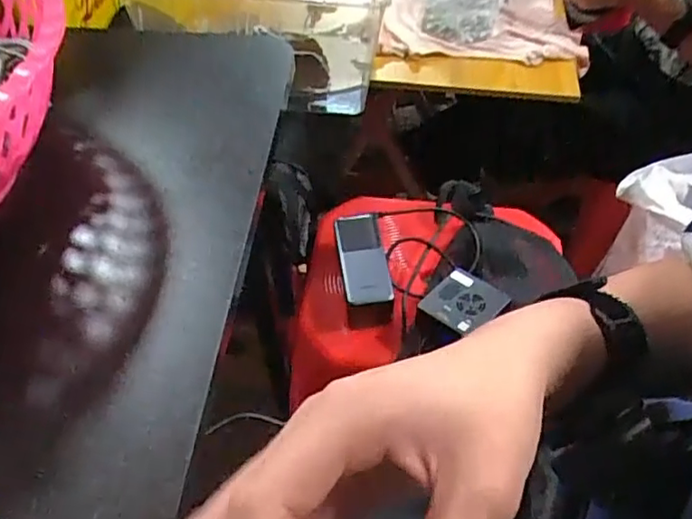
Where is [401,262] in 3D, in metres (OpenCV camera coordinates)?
(0.069, 0.004, 0.741)

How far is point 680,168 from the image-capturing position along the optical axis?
97.1 centimetres

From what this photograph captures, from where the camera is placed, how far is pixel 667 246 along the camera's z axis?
2.893 ft

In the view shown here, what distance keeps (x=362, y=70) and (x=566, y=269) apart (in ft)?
1.281

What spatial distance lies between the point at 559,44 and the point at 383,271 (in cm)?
51.5

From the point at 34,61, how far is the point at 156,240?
126mm

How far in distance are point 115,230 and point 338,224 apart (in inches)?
13.05

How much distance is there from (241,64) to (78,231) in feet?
1.110

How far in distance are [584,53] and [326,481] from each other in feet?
3.108

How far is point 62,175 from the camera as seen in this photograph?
0.429 metres

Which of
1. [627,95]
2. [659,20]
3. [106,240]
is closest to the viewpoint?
[106,240]

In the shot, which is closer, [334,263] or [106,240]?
[106,240]

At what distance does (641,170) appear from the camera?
3.160 ft

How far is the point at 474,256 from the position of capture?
0.717 meters

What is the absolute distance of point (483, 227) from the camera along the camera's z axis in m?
0.746

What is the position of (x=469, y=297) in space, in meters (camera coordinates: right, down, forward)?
(0.133, 0.041, 0.645)

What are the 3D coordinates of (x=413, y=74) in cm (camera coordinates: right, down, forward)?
(10.2, -27.8, 89.8)

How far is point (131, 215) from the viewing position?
425 millimetres

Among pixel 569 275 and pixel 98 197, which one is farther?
pixel 569 275

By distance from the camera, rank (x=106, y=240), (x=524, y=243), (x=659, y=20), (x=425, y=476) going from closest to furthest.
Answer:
(x=425, y=476), (x=106, y=240), (x=524, y=243), (x=659, y=20)

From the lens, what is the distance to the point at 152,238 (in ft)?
1.333

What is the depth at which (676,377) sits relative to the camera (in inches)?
12.88
